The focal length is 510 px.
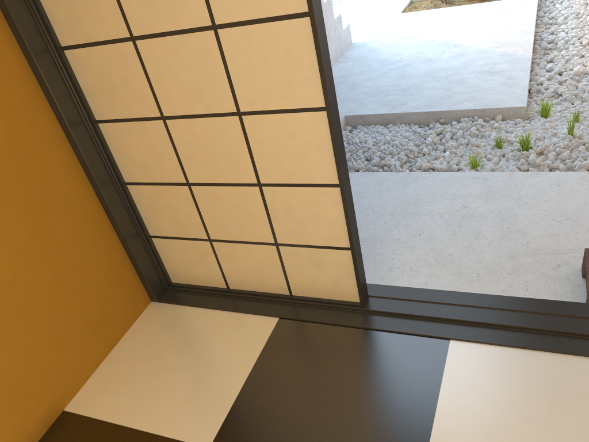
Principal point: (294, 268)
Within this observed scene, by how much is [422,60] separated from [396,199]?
2.03 m

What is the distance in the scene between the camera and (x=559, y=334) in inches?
66.1

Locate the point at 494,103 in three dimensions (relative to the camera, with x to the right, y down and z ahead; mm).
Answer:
(1299, -1073, 3300)

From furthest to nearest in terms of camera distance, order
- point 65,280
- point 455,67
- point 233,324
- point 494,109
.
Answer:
point 455,67 > point 494,109 > point 233,324 > point 65,280

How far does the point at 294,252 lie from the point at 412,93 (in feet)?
7.66

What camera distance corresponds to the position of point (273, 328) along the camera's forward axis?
6.55 feet

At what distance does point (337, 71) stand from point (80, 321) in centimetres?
340

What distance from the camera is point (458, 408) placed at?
155 centimetres

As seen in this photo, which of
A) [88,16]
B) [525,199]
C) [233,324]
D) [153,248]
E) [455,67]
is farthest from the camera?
[455,67]

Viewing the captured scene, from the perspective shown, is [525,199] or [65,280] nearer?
[65,280]

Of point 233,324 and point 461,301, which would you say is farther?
point 233,324

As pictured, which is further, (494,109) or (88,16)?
(494,109)

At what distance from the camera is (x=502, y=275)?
2143mm

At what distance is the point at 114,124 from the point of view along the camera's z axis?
183cm

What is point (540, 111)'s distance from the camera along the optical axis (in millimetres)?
3193

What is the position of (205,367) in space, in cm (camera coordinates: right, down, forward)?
(-33, 37, 191)

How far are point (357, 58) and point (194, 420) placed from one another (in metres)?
3.87

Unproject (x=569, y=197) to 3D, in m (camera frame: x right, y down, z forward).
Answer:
(1.34, -0.35, 2.46)

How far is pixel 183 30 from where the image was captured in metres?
1.50

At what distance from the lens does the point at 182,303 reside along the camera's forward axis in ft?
7.32

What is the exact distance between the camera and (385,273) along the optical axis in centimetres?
232

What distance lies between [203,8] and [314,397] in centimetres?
124

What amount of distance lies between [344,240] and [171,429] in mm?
877
